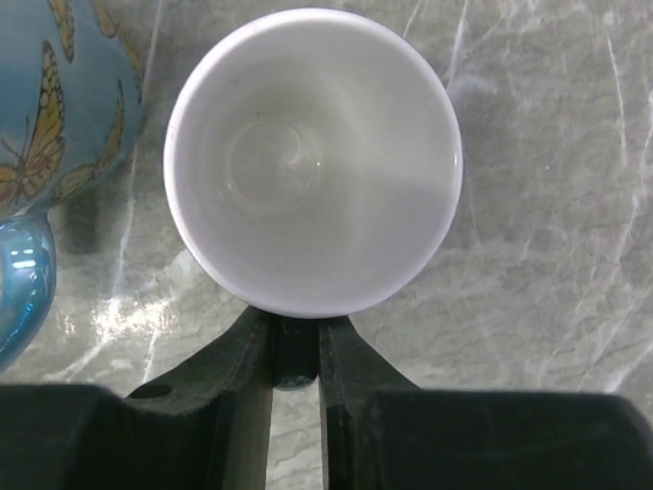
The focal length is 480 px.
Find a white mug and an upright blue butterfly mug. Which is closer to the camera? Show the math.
White mug: at (313, 160), depth: about 17.4 cm
Upright blue butterfly mug: at (1, 136), depth: about 8.5 cm
Comparison: 8.5 < 17.4
Closer to the camera: upright blue butterfly mug
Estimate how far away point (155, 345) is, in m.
0.213
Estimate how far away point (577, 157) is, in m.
0.213
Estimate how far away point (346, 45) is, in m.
0.107
